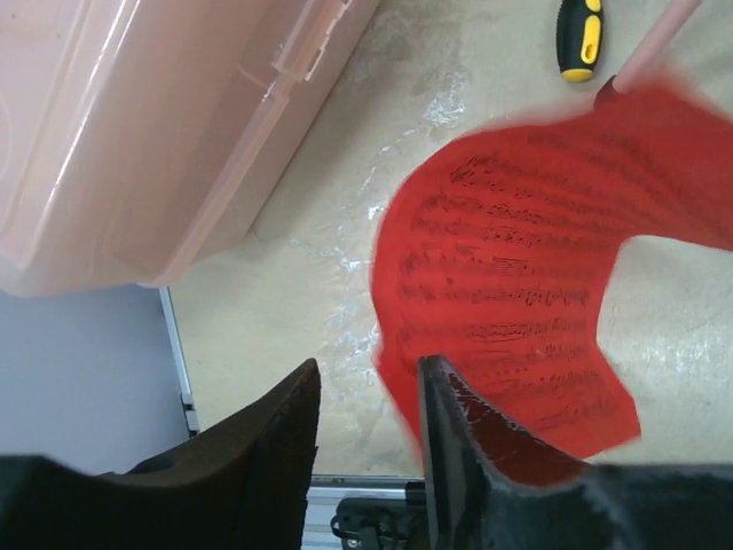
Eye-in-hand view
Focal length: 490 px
The arm's lateral step to align the jaws with the large translucent pink lidded box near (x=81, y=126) is 139mm to the left.
The scene depth at the yellow-and-black screwdriver is 319mm.
The off-center distance of the yellow-and-black screwdriver from the gripper centerline is 123mm to the right.
The large translucent pink lidded box lies ahead of the gripper tips, along the gripper axis, by 120mm.
